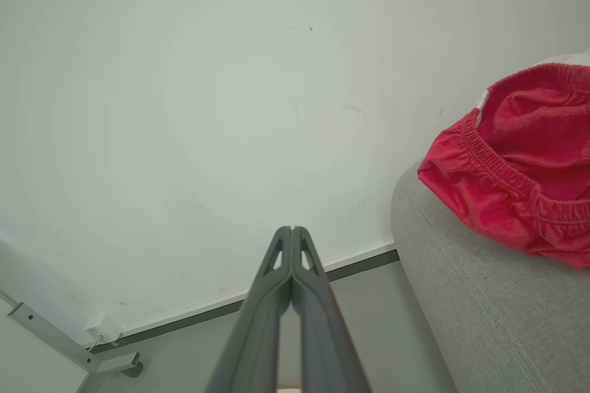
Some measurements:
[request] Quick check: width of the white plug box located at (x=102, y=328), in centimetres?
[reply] 11.2 centimetres.
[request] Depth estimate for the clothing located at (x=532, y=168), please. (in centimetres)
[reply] 21.5 centimetres.
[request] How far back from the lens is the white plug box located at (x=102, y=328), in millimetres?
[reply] 906 millimetres.
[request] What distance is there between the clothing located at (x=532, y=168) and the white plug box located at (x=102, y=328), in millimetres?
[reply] 1182 millimetres.
